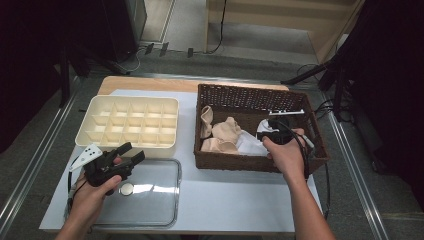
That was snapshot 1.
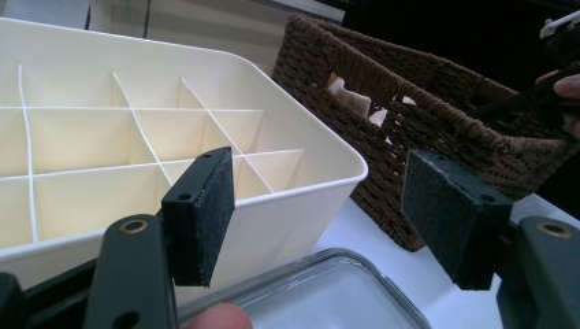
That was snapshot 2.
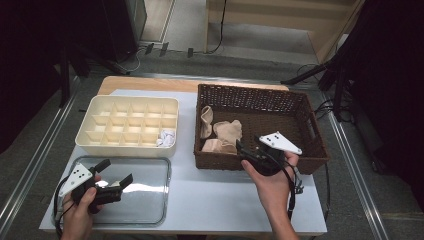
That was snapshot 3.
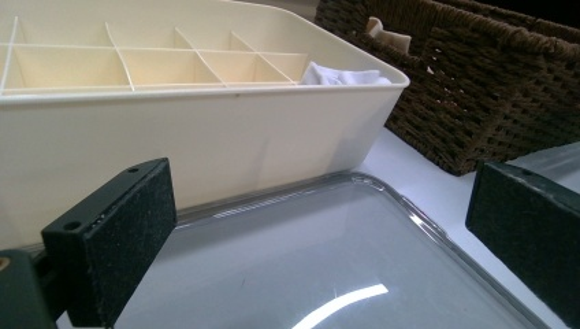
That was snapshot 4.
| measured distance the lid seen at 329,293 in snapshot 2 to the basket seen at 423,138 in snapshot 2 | 14 cm. |
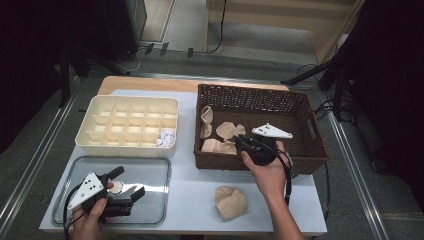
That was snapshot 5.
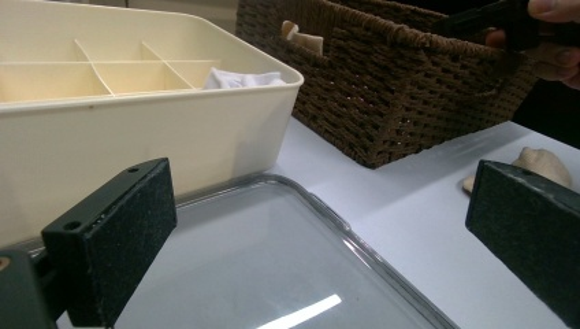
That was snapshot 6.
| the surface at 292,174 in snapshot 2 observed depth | 25 cm. |
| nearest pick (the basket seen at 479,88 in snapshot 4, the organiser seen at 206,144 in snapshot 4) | The organiser. |
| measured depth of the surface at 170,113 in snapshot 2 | 22 cm. |
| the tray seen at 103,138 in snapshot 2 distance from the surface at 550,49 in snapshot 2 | 46 cm. |
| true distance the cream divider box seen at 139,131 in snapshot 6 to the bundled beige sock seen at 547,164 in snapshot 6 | 33 cm. |
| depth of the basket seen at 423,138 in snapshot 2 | 23 cm. |
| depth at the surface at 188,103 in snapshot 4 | 12 cm. |
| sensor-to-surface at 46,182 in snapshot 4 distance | 12 cm. |
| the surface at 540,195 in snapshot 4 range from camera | 7 cm. |
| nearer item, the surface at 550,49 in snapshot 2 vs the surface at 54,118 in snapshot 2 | The surface at 54,118 in snapshot 2. |
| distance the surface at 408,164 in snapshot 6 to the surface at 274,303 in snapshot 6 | 21 cm. |
